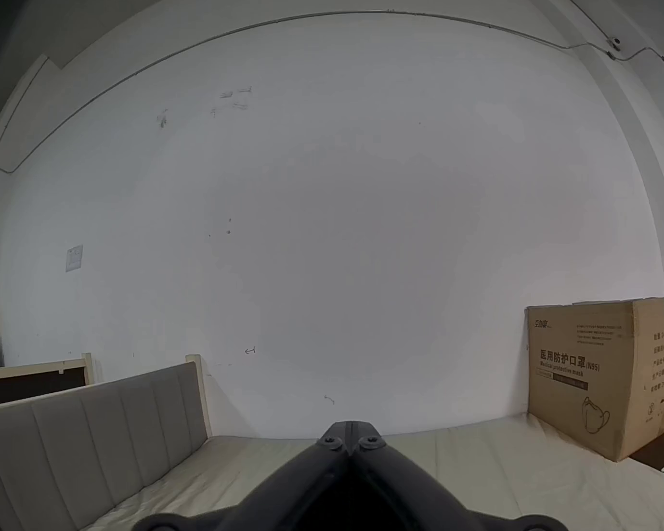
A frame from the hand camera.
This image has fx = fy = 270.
<question>Is point (126, 414) located more distant from the camera compared to point (230, 440)? (Y/N)</question>
<answer>N</answer>
<question>Estimate depth: point (165, 464).</question>
<answer>678 millimeters</answer>
<question>Find which of point (171, 162) and point (558, 480) lies farther from the camera.</question>
<answer>point (171, 162)</answer>
<question>what depth is point (270, 216) at</question>
<answer>1232 millimeters</answer>
